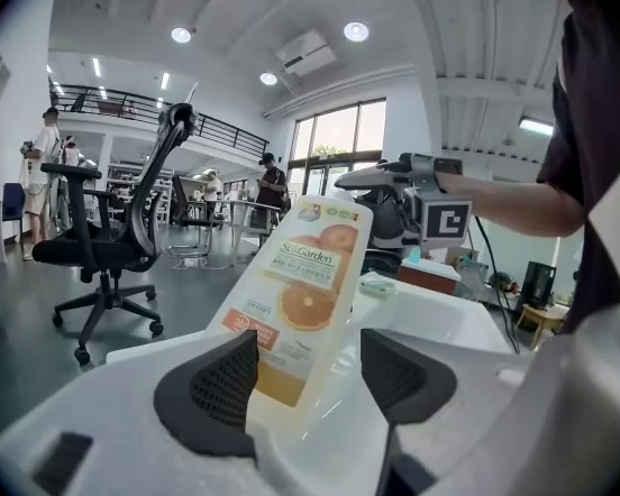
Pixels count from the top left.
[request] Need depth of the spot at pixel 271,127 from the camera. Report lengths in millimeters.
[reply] The spot at pixel 271,127 sits about 5915 millimeters away.
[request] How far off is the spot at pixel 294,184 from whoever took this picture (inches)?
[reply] It's roughly 222.0 inches from the lens.
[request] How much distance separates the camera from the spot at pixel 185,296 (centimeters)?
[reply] 103.2 centimeters.
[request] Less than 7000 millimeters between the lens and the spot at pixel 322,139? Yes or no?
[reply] Yes
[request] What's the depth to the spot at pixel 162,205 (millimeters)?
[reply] The spot at pixel 162,205 sits about 4250 millimeters away.
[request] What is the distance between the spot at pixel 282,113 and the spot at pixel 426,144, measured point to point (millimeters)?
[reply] About 5088 millimeters apart.
